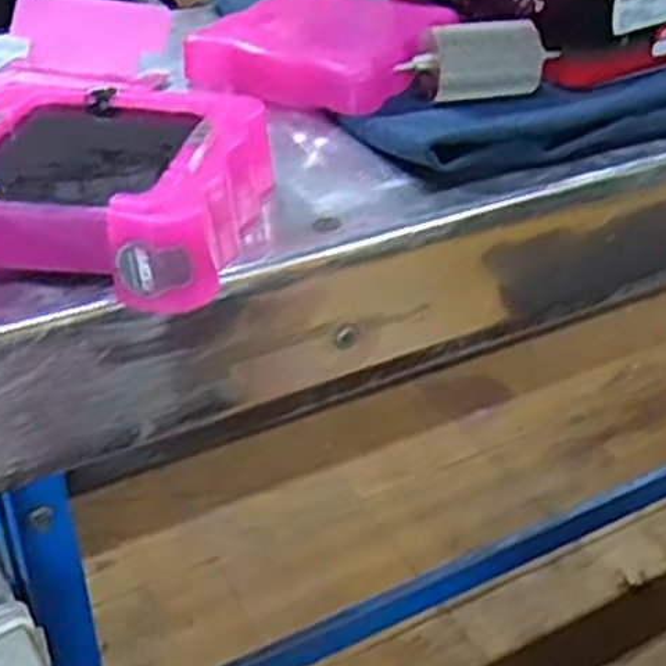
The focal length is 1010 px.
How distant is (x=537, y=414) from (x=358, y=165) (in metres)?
1.06

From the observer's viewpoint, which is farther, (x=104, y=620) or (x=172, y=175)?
(x=104, y=620)

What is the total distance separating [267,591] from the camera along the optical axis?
3.953 ft

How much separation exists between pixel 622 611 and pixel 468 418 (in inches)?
15.49

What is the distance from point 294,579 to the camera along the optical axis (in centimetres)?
122.1

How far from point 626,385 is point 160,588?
70.1cm

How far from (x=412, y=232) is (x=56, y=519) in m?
0.47

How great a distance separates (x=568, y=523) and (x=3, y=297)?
2.927ft

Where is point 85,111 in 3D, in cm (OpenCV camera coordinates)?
(-9.8, -8.8, 40.1)

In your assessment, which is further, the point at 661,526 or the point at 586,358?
the point at 586,358

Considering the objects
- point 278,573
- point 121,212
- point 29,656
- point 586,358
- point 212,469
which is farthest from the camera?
point 586,358

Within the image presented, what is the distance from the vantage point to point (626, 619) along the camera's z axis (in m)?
1.11

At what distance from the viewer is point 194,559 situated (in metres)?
1.20

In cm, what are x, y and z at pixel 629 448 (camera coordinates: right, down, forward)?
(43.0, 16.8, 145.0)

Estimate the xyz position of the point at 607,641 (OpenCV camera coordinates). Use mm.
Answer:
(298, 334, 1099)

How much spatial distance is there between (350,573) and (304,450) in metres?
0.23

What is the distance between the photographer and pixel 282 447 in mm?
1401

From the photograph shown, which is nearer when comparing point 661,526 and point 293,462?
point 661,526

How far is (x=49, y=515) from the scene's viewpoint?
734 millimetres

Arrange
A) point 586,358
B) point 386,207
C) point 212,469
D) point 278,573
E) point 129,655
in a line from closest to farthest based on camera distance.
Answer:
point 386,207 → point 129,655 → point 278,573 → point 212,469 → point 586,358

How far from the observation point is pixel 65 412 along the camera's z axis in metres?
0.34

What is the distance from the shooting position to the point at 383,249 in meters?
0.37

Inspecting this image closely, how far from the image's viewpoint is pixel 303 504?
1.26m
